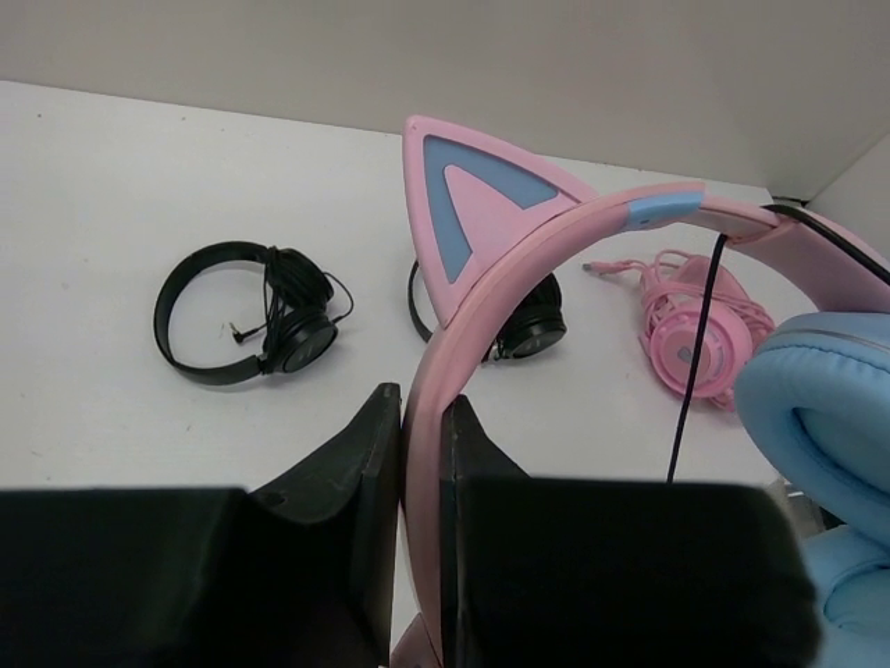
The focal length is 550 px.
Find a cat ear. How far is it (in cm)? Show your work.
Location: (480, 194)
Opposite edges: (406, 127), (510, 248)
Apparent size = sqrt((510 - 406)**2 + (248 - 127)**2) = 160 px
Actual size ~ 4.0 cm
Depth = focal length * actual size / apparent size = 550 * 4.0 / 160 = 13.8 cm
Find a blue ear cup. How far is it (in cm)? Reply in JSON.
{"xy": [814, 388], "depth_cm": 16.5}
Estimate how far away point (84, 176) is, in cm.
58.7
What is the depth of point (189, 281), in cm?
55.1
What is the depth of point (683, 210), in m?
0.154
